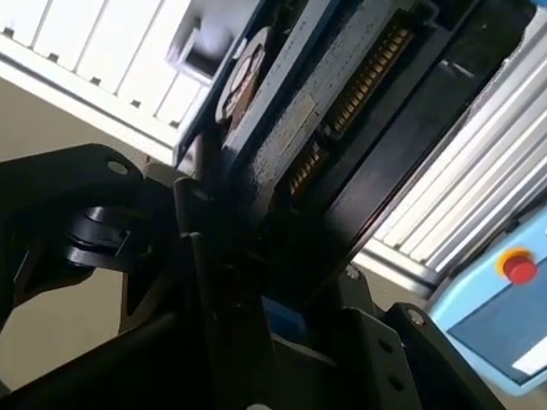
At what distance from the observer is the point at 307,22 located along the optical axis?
0.443ft

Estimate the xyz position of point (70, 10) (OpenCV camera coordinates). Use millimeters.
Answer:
(-171, -164, 400)

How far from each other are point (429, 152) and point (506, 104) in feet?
1.403

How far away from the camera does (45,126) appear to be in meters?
1.247

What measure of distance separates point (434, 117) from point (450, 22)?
0.018 m

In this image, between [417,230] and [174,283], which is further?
[417,230]

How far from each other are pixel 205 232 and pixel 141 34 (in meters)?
0.359

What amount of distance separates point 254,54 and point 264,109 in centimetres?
5.3

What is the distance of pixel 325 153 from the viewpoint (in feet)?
0.363

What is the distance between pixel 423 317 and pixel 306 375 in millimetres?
46

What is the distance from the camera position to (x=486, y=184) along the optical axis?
52.3cm

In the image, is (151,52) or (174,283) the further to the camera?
(151,52)

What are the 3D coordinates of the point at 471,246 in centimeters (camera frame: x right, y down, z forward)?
(21.7, 4.6, 56.2)

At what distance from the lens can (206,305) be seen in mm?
82

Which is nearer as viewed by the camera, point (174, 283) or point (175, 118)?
point (174, 283)

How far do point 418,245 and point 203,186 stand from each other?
18.33 inches

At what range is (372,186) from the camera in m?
0.107

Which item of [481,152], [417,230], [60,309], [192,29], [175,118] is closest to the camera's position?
[192,29]

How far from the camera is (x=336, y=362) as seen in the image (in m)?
0.099

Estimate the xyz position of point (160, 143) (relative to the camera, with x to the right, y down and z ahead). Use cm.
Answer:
(-10.8, -5.9, 46.6)

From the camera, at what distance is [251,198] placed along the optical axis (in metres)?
0.125

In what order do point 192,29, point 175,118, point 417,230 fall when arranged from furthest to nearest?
point 417,230, point 175,118, point 192,29

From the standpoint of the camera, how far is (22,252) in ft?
0.286
